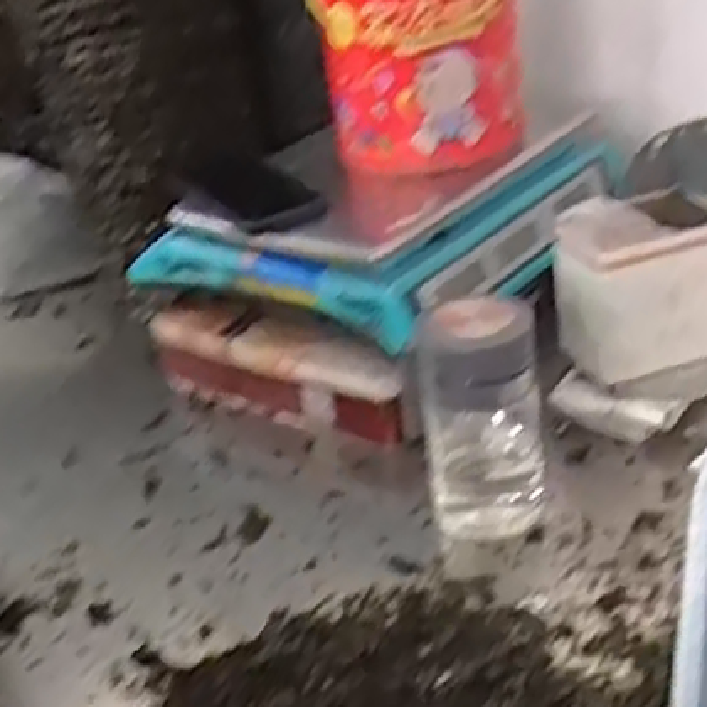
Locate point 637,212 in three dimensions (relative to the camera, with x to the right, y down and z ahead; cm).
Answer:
(21.2, -10.5, 80.7)

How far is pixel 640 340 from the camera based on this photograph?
32.92 inches

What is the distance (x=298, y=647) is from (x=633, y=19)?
81.8 centimetres

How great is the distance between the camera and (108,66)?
1.04 m

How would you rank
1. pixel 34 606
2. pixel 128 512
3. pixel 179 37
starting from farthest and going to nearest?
pixel 179 37 > pixel 128 512 > pixel 34 606

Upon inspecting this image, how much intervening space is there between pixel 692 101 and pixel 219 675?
0.86 meters

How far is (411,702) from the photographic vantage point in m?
0.62

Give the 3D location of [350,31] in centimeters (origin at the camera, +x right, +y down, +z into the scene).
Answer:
(-0.2, -26.3, 89.6)

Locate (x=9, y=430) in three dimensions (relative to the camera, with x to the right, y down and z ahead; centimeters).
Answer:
(-31.8, 7.1, 100.5)

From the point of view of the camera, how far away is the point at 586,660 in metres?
0.65

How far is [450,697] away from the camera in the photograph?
639 millimetres

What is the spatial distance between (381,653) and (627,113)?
0.88m

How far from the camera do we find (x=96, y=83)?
3.441ft

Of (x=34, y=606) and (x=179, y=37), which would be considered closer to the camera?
(x=34, y=606)

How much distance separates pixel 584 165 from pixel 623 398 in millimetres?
266

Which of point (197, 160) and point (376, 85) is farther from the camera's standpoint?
point (197, 160)

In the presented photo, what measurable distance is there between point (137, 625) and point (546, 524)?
29.8 cm

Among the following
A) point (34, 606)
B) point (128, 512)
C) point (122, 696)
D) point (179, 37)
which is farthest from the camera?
point (179, 37)

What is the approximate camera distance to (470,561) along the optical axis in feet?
2.50

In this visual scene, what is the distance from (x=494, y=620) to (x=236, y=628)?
16.9cm

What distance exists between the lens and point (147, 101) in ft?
3.65

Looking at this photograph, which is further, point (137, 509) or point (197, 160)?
point (197, 160)

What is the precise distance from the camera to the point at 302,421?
0.95 meters
